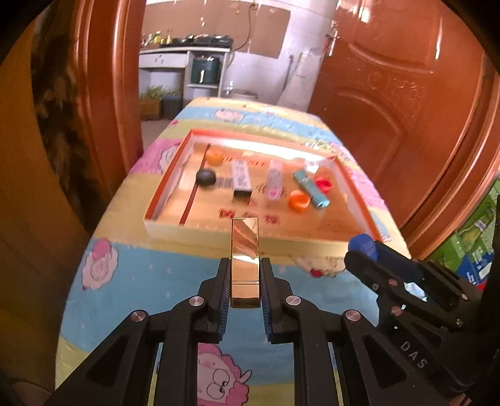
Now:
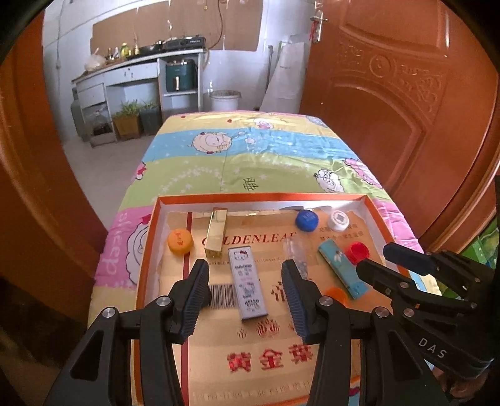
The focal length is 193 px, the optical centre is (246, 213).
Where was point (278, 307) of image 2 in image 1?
[259, 195]
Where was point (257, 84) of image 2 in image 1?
[273, 89]
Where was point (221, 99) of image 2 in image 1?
[239, 97]
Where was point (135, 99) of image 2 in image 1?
[160, 84]
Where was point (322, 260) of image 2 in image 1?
[294, 182]
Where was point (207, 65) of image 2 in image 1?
[231, 64]
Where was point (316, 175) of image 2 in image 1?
[302, 144]
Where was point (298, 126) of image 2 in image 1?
[298, 118]
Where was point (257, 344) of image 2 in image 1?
[242, 208]
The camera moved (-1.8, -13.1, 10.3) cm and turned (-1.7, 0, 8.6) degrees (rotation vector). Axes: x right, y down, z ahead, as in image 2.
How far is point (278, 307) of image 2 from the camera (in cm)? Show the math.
Match in image 1: (259, 195)
Lens distortion: too large to triangulate
Depth by eye ≈ 17.4 cm
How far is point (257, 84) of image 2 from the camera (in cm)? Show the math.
Match in image 1: (273, 89)
Lens distortion: too large to triangulate
Depth by eye ≈ 167.8 cm
